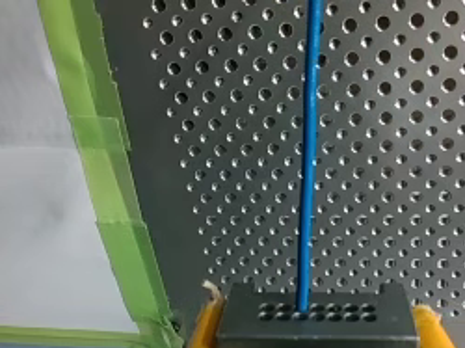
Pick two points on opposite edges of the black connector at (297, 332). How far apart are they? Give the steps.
Physical size ≈ 4.1 cm
Opposite edges: (216, 332), (415, 332)
Apparent size = 415 - 216 = 199 px
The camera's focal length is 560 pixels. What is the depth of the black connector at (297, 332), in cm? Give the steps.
Depth = focal length · physical size / apparent size = 560 · 4.1 / 199 = 11.5 cm
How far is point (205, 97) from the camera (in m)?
0.388
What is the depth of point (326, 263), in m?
0.451
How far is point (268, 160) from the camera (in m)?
0.406
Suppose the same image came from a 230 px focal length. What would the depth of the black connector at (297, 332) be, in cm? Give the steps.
Depth = focal length · physical size / apparent size = 230 · 4.1 / 199 = 4.7 cm
